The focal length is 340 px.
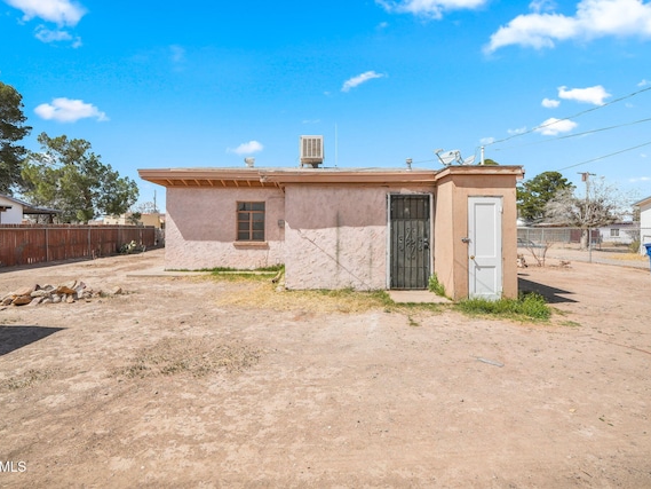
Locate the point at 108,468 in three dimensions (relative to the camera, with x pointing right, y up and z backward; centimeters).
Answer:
(-155, -159, -237)

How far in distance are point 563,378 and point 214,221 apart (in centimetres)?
1135

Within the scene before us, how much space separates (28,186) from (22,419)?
117 feet

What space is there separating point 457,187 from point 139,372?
6.87m

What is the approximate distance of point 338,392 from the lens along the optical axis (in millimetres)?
3623

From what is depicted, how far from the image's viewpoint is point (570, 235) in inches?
1480

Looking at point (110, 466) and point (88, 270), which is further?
point (88, 270)

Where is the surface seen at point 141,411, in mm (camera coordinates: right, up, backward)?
(-1730, -1567, -3136)

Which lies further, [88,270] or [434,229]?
[88,270]

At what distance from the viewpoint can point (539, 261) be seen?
16.8m

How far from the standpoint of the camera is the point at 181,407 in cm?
323

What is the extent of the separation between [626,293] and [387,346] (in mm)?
8513

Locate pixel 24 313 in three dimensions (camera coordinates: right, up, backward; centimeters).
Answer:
(-616, -140, -675)

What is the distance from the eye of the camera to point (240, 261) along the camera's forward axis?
42.1ft

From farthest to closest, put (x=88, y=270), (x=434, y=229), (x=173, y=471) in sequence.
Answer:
1. (x=88, y=270)
2. (x=434, y=229)
3. (x=173, y=471)

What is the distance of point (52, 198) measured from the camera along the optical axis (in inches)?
969

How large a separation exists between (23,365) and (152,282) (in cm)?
681

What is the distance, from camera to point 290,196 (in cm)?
907

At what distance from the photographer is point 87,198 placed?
25944 mm

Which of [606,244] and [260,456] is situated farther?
[606,244]

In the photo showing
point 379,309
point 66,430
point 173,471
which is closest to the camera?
point 173,471

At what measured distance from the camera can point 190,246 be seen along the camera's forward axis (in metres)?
12.7

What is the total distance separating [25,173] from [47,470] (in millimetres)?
29724
